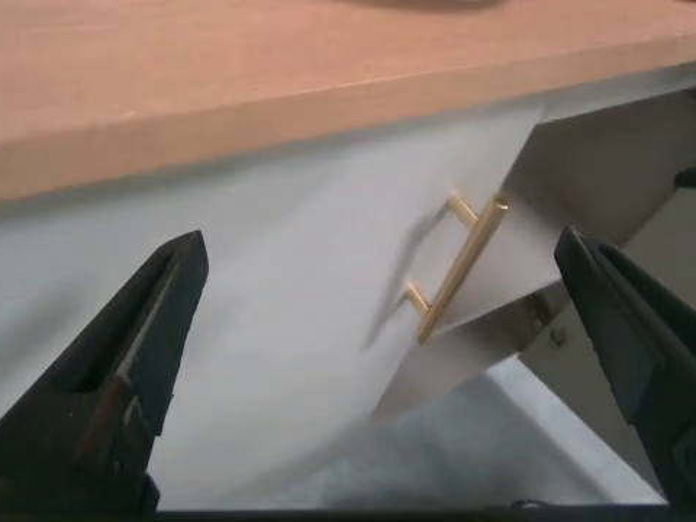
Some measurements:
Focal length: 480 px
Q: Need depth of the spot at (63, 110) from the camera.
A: It's 13.1 centimetres away.
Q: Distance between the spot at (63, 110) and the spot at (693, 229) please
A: Estimated: 68.1 centimetres.
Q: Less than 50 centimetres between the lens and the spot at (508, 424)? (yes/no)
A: No.
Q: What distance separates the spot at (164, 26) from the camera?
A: Close to 17.5 centimetres.
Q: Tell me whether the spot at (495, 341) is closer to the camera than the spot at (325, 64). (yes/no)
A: No.
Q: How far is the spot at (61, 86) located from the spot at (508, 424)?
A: About 97.8 centimetres.
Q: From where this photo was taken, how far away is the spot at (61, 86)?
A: The camera is 13.9 centimetres from the spot at (61, 86).
